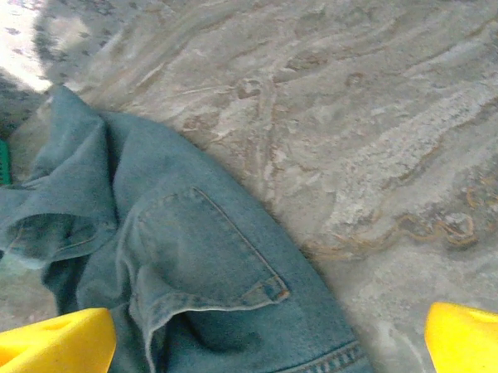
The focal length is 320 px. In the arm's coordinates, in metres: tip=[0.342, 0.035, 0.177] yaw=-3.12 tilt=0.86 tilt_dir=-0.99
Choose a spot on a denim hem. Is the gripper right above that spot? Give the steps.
Denim hem: at (330, 364)
Where the gripper would land: (387, 297)
Error right in the picture ≈ -0.032 m
Error up in the picture ≈ -0.039 m
Picture right, in the arm's axes = (cos(yaw), sin(yaw)) = (cos(-3.12), sin(-3.12)) = (-1.000, -0.022)
Picture up, in the arm's axes = (-sin(yaw), cos(yaw)) = (0.022, -1.000)
Move = error right · picture right + error up · picture up = -0.032 · (-1.000, -0.022) + (-0.039) · (0.022, -1.000) = (0.031, 0.040) m
Goal = tip + move = (0.342, 0.035) + (0.031, 0.040) = (0.373, 0.075) m
Length of the move = √(0.031² + 0.040²) = 0.051 m
Lined up (within 0.02 m)? 0.051 ≥ 0.02, so no
